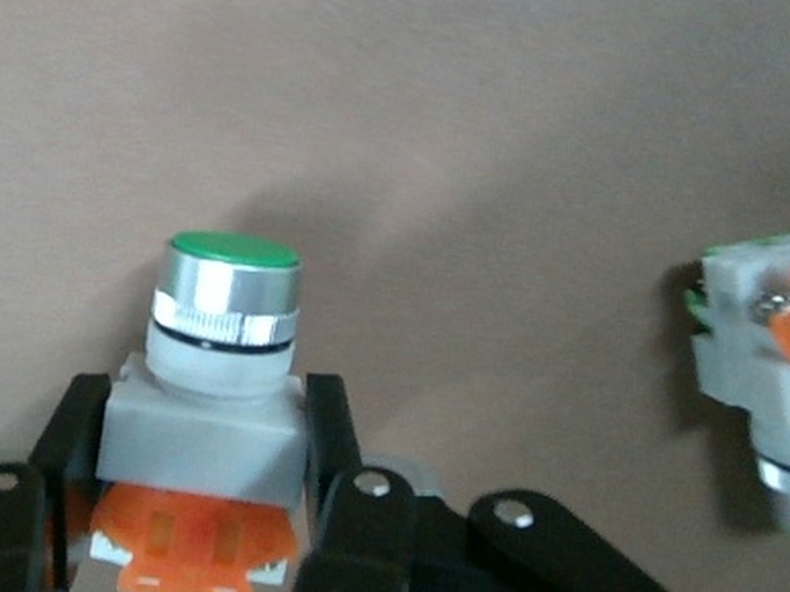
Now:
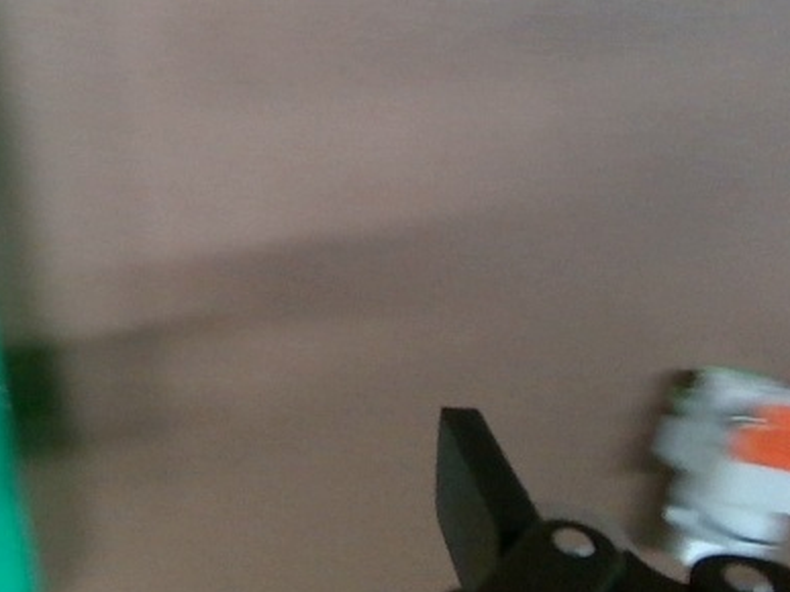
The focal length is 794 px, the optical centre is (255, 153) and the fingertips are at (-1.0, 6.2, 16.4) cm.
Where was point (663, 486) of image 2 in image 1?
[746, 438]
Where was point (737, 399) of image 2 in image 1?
[755, 275]
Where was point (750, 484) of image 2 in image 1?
out of view
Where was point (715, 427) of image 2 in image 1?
[753, 328]
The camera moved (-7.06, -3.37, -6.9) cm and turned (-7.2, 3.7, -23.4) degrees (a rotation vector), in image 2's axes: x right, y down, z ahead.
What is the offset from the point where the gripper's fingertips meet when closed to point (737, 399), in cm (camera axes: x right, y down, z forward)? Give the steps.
Match in image 1: (755, 275)
Lens distortion: small
Without the rotation = (755, 275) rotated by (7.2, -3.7, 23.4) degrees = (612, 341)
Disparity in x = 612 - 737 = -125 px
Pixels from centre = 612 - 255 = 357 px
Depth = (focal length * move right - pixels from centre * move ahead) / disparity = (794 * (-7.06) - 357 * (-6.9)) / (-125) = (-5605.64 - (-2463.3)) / (-125) = -3142.34 / (-125) = 25.1 cm
Right of the camera: about 15.4 cm
Down from the camera: about 7.9 cm
From the fingertips = (right, down, depth) - fingertips = (15.4, 7.9, 25.1) - (-1.0, 6.2, 16.4) = (16.4, 1.7, 8.7) cm
Between the fingers? no
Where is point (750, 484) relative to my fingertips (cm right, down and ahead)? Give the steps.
Match in image 1: out of view, so can't triangulate
Depth by eye: about 24.2 cm
Right of the camera: about 15.3 cm
Down from the camera: about 10.2 cm
From the fingertips = (right, down, depth) - fingertips = (15.3, 10.2, 24.2) - (-1.0, 6.2, 16.4) = (16.3, 4.0, 7.8) cm
Between the fingers? no
